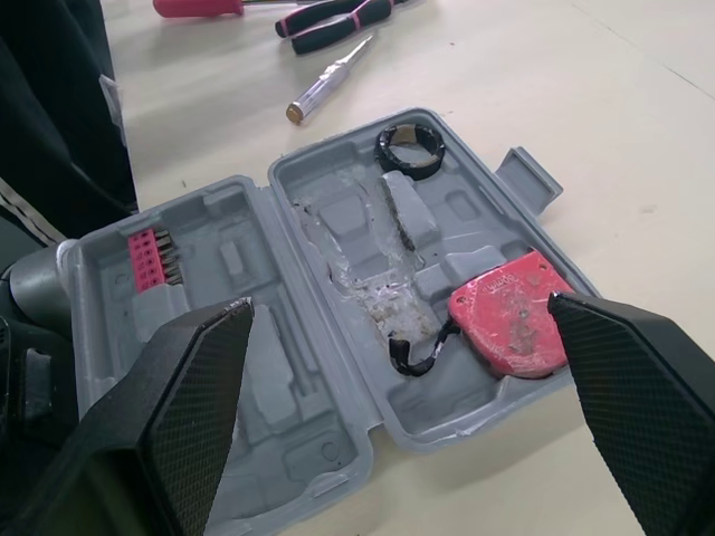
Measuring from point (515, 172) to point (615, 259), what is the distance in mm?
76

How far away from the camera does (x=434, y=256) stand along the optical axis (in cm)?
25.0

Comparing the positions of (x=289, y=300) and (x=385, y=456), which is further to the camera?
(x=289, y=300)

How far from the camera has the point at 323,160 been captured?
296 mm

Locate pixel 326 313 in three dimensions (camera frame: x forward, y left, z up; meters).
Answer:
(0.228, 0.017, -0.024)

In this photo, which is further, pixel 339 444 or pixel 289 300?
pixel 289 300

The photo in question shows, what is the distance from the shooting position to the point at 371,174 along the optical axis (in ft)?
0.958

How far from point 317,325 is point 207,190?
4.72 inches

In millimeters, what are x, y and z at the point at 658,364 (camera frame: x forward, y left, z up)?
(66, -46, -15)

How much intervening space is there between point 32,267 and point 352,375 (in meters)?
0.291

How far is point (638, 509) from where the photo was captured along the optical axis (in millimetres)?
72

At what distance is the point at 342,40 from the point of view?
0.398 meters

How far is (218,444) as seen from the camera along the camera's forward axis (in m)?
0.077

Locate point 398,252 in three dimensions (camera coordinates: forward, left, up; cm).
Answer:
(25.6, -2.2, 0.8)

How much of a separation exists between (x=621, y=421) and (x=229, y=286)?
213mm

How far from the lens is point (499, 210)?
255 millimetres

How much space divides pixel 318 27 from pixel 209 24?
0.133m

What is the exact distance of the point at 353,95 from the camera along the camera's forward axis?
1.173ft

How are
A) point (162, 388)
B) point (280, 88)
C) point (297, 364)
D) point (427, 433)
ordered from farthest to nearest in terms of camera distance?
point (280, 88), point (297, 364), point (427, 433), point (162, 388)

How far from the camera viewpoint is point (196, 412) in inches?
2.68

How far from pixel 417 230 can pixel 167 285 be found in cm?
14.4

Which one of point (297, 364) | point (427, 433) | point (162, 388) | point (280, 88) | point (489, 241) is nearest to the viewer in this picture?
point (162, 388)

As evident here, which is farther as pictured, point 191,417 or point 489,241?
point 489,241
